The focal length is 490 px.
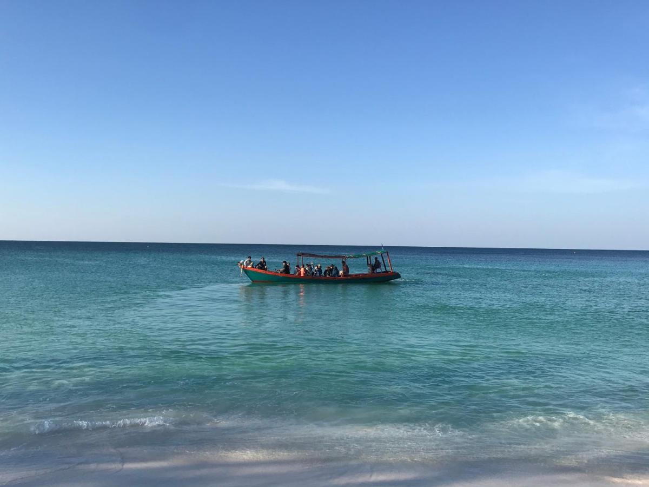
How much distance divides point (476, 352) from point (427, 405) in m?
5.87

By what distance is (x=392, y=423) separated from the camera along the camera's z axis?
919 centimetres

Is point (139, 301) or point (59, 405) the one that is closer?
point (59, 405)

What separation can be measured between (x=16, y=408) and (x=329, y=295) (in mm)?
23384

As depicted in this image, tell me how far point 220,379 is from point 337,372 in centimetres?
304

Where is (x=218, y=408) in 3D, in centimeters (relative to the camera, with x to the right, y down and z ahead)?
(-213, 332, 985)

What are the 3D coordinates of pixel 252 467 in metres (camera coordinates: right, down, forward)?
(-1.04, 3.25, 7.08)

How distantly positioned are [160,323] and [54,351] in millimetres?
5396

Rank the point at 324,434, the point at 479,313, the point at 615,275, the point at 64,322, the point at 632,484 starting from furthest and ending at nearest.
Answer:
the point at 615,275 > the point at 479,313 > the point at 64,322 > the point at 324,434 > the point at 632,484

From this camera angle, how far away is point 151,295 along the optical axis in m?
29.7

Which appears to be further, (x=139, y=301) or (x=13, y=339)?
(x=139, y=301)

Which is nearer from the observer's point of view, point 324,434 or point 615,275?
point 324,434

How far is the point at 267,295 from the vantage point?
3084cm

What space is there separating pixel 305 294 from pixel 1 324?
17.4 meters

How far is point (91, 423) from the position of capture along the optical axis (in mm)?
8742

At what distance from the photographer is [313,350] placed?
1557 cm

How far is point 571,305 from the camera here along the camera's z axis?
93.6 feet

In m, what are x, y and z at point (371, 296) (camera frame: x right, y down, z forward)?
(3.10, 3.45, 31.94)

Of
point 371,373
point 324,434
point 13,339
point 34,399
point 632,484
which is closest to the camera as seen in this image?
point 632,484

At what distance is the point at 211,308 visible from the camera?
24828mm

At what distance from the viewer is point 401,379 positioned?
40.3ft

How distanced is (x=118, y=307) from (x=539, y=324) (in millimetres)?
20027

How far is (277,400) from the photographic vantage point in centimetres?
1040
